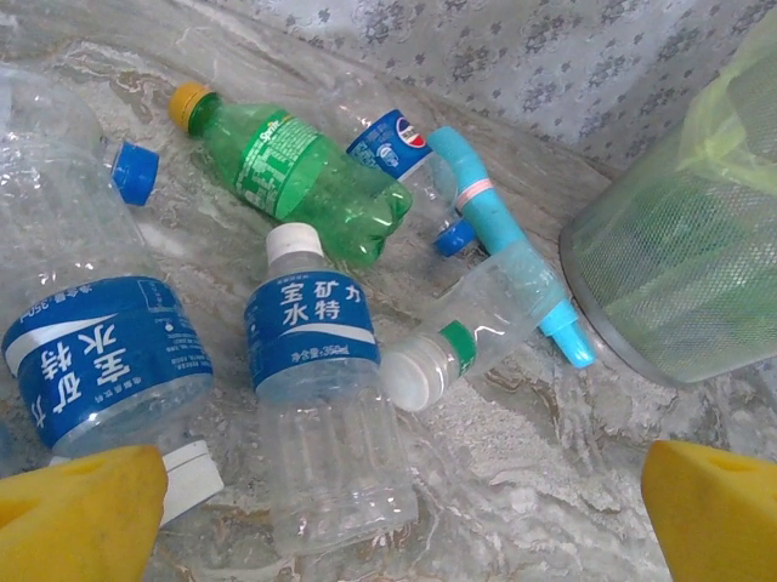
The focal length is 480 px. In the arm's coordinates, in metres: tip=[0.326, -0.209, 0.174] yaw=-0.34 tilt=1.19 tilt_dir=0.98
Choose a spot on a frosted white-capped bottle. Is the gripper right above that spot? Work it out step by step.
Frosted white-capped bottle: pixel (341, 488)
Spot straight below the gripper: (204, 573)
Offset right in the image ≈ 0.033 m
Offset up in the image ≈ 0.026 m
Image right, in the arm's axes = (cos(yaw), sin(yaw)) = (cos(-0.34), sin(-0.34)) = (0.943, -0.333)
Image up, in the arm's axes = (-sin(yaw), cos(yaw)) = (0.333, 0.943)
Move = offset right × image right + offset up × image up = 0.033 × (0.943, -0.333) + 0.026 × (0.333, 0.943) = (0.040, 0.014) m
Goal = tip + move = (0.326, -0.209) + (0.040, 0.014) = (0.366, -0.195) m
Length of the move = √(0.040² + 0.014²) = 0.042 m
Lined up (within 0.02 m)? 0.042 ≥ 0.02, so no
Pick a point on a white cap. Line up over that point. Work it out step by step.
White cap: pixel (293, 237)
Spot straight below the gripper: (204, 573)
Offset right in the image ≈ -0.003 m
Offset up in the image ≈ 0.150 m
Image right, in the arm's axes = (cos(yaw), sin(yaw)) = (cos(-0.34), sin(-0.34)) = (0.943, -0.333)
Image up, in the arm's axes = (-sin(yaw), cos(yaw)) = (0.333, 0.943)
Move = offset right × image right + offset up × image up = -0.003 × (0.943, -0.333) + 0.150 × (0.333, 0.943) = (0.047, 0.142) m
Goal = tip + move = (0.326, -0.209) + (0.047, 0.142) = (0.373, -0.067) m
Length of the move = √(0.047² + 0.142²) = 0.150 m
Lined up already (within 0.02 m)? 0.150 ≥ 0.02, so no
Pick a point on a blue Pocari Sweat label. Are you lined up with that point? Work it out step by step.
Blue Pocari Sweat label: pixel (308, 315)
Spot straight below the gripper: (204, 573)
Offset right in the image ≈ 0.007 m
Offset up in the image ≈ 0.095 m
Image right, in the arm's axes = (cos(yaw), sin(yaw)) = (cos(-0.34), sin(-0.34)) = (0.943, -0.333)
Image up, in the arm's axes = (-sin(yaw), cos(yaw)) = (0.333, 0.943)
Move = offset right × image right + offset up × image up = 0.007 × (0.943, -0.333) + 0.095 × (0.333, 0.943) = (0.038, 0.087) m
Goal = tip + move = (0.326, -0.209) + (0.038, 0.087) = (0.364, -0.122) m
Length of the move = √(0.038² + 0.087²) = 0.095 m
Lined up (within 0.02 m)? 0.095 ≥ 0.02, so no
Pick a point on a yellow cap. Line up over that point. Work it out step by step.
Yellow cap: pixel (190, 93)
Spot straight below the gripper: (204, 573)
Offset right in the image ≈ -0.080 m
Offset up in the image ≈ 0.245 m
Image right, in the arm's axes = (cos(yaw), sin(yaw)) = (cos(-0.34), sin(-0.34)) = (0.943, -0.333)
Image up, in the arm's axes = (-sin(yaw), cos(yaw)) = (0.333, 0.943)
Move = offset right × image right + offset up × image up = -0.080 × (0.943, -0.333) + 0.245 × (0.333, 0.943) = (0.006, 0.258) m
Goal = tip + move = (0.326, -0.209) + (0.006, 0.258) = (0.332, 0.049) m
Length of the move = √(0.006² + 0.258²) = 0.258 m
Lined up already (within 0.02 m)? 0.258 ≥ 0.02, so no
